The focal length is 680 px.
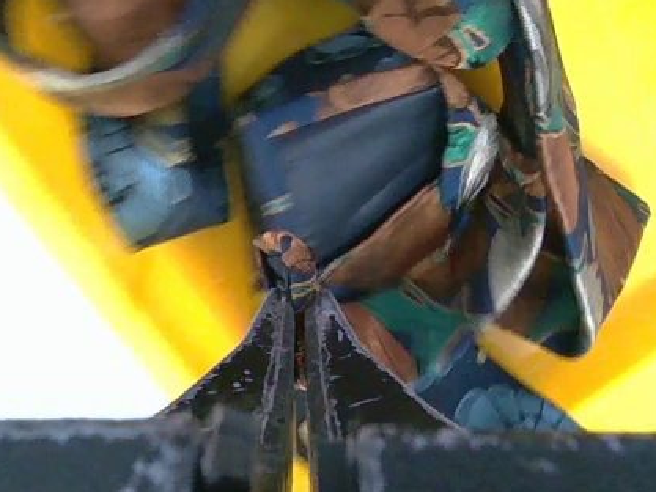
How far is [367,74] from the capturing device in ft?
0.647

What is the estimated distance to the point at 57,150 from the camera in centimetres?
19.4

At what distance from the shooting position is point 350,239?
8.77 inches

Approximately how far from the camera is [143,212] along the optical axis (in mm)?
209

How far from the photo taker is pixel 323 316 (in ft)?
0.405

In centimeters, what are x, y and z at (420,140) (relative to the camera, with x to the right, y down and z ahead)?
(2.9, -3.4, 21.5)

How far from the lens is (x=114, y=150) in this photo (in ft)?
0.665

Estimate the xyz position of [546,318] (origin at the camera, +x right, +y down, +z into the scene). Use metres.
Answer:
(0.077, 0.026, 0.244)

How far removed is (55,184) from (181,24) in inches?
2.28

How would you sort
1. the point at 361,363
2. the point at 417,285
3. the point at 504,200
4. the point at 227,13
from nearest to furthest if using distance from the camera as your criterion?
1. the point at 361,363
2. the point at 227,13
3. the point at 504,200
4. the point at 417,285

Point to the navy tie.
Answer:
(370,159)

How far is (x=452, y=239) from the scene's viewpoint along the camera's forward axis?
10.02 inches

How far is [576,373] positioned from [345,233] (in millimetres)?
148

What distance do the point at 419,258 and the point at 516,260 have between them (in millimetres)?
39

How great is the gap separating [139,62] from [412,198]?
0.102m

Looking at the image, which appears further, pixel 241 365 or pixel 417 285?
pixel 417 285

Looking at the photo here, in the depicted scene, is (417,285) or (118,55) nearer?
(118,55)

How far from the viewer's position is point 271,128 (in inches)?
7.57
